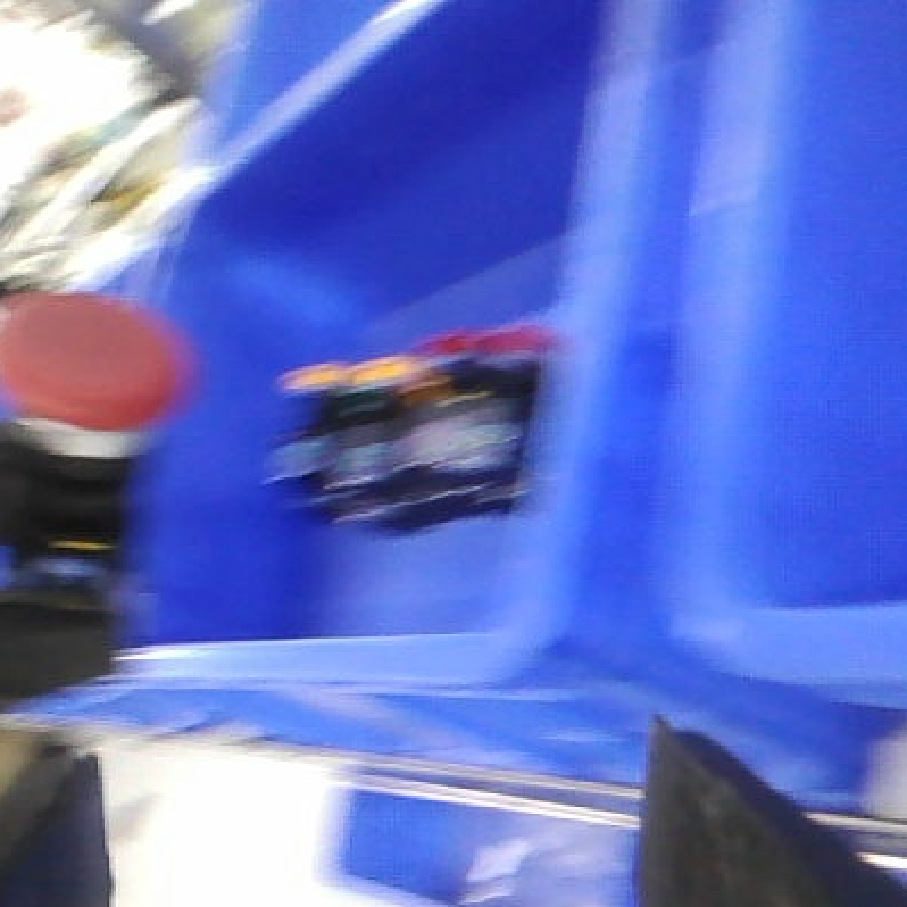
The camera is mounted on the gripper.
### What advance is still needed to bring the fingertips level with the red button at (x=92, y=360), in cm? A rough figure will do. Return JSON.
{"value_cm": 10}

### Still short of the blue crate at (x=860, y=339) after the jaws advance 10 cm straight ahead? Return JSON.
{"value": true}

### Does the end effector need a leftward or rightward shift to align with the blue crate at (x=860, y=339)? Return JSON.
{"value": "right"}

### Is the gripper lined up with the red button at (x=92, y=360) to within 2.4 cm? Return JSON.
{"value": false}

